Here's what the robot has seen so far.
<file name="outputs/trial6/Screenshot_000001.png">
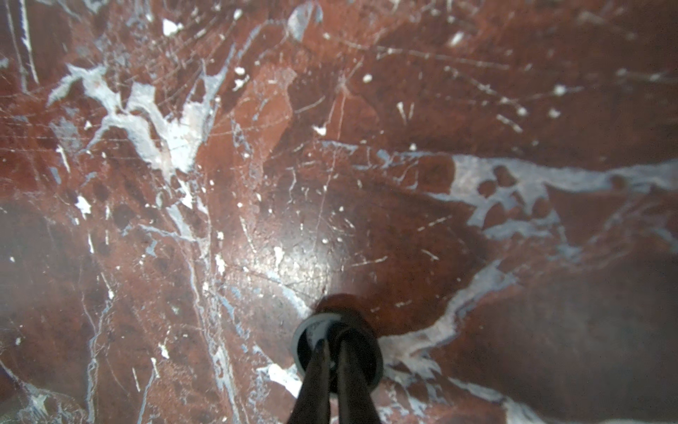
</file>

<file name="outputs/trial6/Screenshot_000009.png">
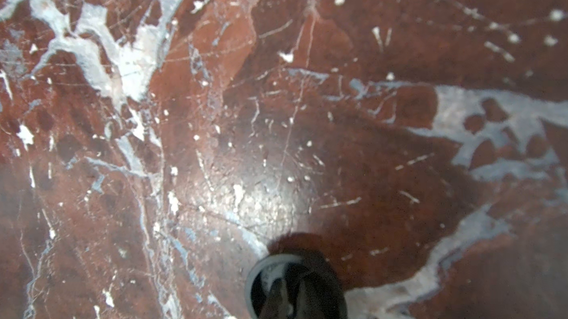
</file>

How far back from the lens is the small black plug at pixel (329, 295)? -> Roughly 9.3cm.
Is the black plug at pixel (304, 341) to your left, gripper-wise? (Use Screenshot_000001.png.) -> Yep
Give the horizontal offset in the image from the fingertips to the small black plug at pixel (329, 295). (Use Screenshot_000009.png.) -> About 1.3cm to the right.
